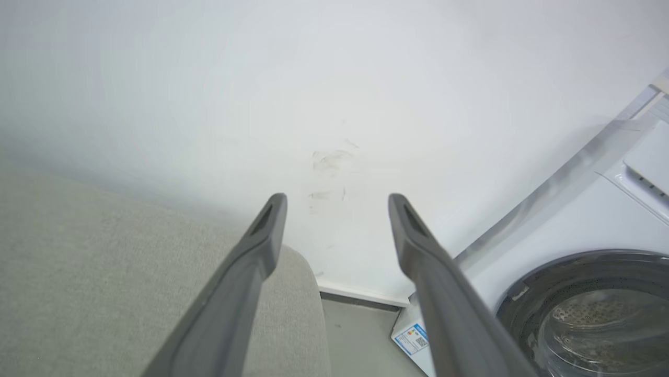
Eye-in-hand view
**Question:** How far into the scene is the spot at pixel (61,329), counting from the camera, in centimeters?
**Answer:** 19.2 centimeters from the camera.

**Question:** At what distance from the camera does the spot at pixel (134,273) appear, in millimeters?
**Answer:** Approximately 253 millimeters.

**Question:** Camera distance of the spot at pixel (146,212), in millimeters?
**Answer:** Roughly 309 millimeters from the viewpoint.

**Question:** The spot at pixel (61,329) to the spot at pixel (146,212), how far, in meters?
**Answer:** Close to 0.144 meters.

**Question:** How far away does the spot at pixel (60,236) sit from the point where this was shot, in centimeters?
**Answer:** 23.8 centimeters from the camera.

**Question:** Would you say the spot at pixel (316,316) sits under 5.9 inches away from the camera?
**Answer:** no

